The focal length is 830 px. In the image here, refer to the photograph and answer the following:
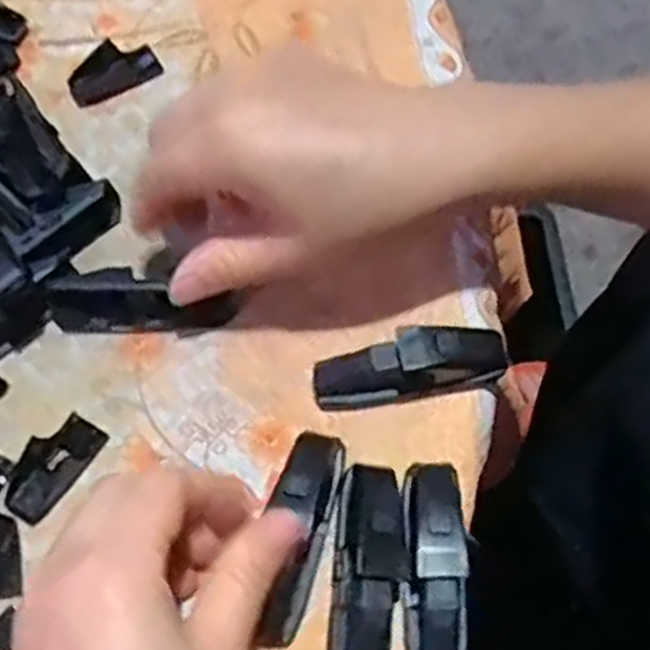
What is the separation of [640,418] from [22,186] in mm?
314

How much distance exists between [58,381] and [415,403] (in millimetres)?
143

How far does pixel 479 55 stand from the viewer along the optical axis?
3.996 ft

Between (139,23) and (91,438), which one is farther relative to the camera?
(139,23)

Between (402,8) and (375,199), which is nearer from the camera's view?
(375,199)

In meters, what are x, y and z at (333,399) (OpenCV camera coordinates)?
(0.004, 0.029, 0.325)

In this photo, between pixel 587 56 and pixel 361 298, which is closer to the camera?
pixel 361 298

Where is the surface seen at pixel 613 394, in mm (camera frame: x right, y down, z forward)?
(155, 37, 433)

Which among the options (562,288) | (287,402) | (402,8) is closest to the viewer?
(287,402)

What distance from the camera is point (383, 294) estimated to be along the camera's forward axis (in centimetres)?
34.0

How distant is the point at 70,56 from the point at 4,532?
225 mm

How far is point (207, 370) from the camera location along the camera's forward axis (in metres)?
0.34

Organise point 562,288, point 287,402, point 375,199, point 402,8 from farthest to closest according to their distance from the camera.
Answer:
1. point 562,288
2. point 402,8
3. point 287,402
4. point 375,199

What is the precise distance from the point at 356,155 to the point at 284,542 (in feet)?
0.42

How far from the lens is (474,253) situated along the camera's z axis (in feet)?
1.15

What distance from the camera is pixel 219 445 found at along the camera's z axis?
1.068 ft

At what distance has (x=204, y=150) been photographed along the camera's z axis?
29.1 centimetres

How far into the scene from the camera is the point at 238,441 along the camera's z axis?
0.33 metres

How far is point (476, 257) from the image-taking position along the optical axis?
350mm

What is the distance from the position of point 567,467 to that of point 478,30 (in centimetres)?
89.8

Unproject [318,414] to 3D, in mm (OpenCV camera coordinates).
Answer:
(-2, 35, 324)

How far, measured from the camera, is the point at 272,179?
288 mm

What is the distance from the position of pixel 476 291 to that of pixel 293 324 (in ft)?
0.25
